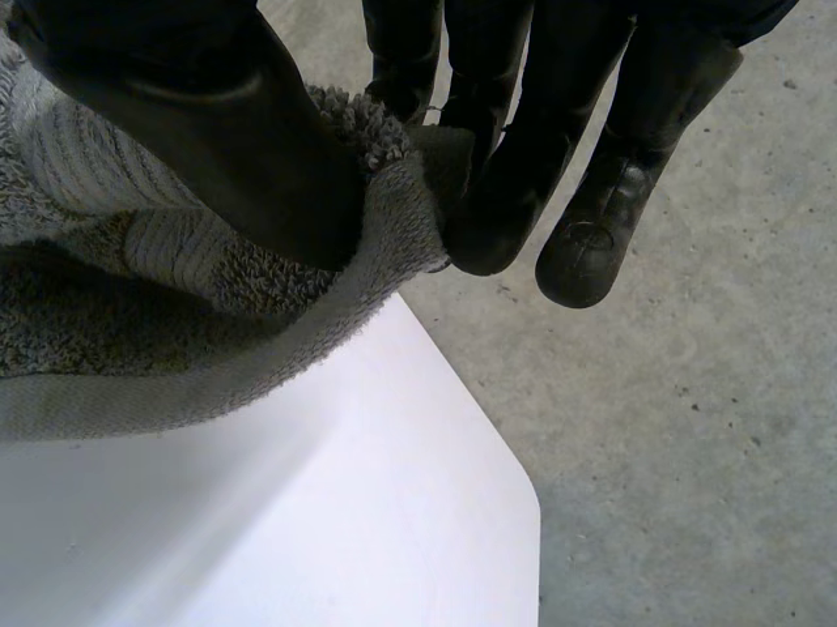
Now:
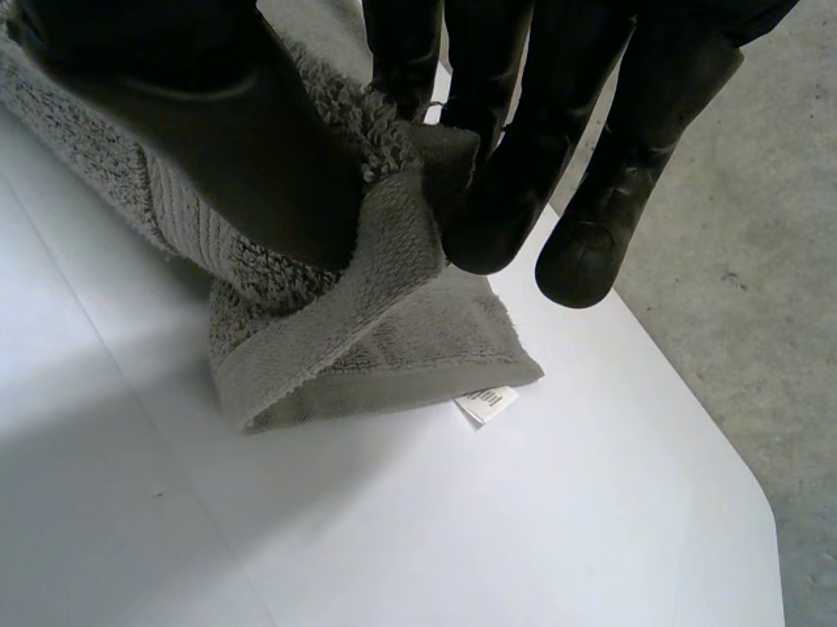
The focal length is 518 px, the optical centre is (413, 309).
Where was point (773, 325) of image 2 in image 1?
[538, 335]
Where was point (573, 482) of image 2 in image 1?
[326, 506]
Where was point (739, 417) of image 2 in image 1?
[513, 419]
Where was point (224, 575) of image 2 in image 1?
out of view
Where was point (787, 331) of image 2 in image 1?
[549, 340]
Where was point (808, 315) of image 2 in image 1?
[565, 325]
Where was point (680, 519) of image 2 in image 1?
[446, 526]
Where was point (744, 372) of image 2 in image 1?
[517, 378]
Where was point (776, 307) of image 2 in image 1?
[540, 318]
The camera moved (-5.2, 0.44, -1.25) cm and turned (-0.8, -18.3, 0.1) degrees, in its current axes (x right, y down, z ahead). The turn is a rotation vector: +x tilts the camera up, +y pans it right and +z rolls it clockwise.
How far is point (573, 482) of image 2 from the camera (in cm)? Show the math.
In image 1: (326, 506)
Lens distortion: small
Without the rotation = (326, 506) rotated by (0.8, 18.3, -0.1) degrees = (493, 497)
Disparity in x = 493 - 573 = -80 px
Pixels from centre = 493 - 413 = 80 px
Depth = (focal length * move right - pixels from centre * move ahead) / disparity = (518 * (-5.2) - 80 * (-1.25)) / (-80) = (-2693.6 - (-100)) / (-80) = -2593.6 / (-80) = 32.4 cm
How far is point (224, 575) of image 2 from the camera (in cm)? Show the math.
In image 1: out of view, so can't triangulate
Depth: about 16.1 cm
